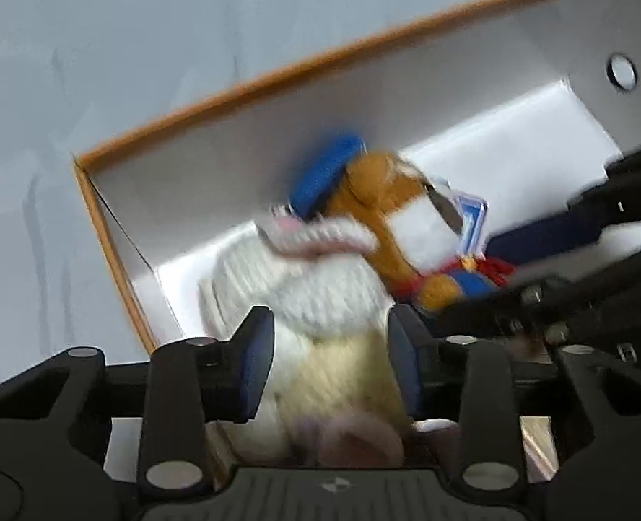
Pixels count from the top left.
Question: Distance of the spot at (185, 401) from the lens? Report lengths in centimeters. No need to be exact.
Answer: 8 cm

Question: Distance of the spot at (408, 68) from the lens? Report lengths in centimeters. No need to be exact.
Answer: 21 cm

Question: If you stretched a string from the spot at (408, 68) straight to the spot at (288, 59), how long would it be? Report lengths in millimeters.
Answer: 141 mm

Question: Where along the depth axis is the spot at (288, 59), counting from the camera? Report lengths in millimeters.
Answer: 333 mm

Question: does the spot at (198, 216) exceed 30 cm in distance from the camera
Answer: nope

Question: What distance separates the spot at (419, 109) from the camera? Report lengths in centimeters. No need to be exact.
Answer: 25 cm

